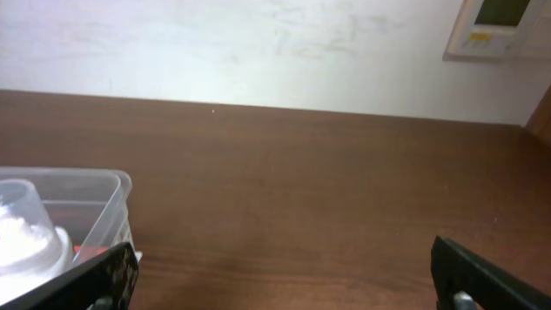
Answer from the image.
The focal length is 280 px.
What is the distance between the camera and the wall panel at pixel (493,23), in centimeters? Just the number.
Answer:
51.9
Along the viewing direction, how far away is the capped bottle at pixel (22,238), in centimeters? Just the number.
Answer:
14.7
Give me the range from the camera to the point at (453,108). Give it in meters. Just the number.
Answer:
0.617
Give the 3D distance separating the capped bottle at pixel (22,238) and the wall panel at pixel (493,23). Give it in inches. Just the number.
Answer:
28.0
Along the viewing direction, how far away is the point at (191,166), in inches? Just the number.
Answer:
16.4
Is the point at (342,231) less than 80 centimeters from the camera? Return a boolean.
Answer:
true
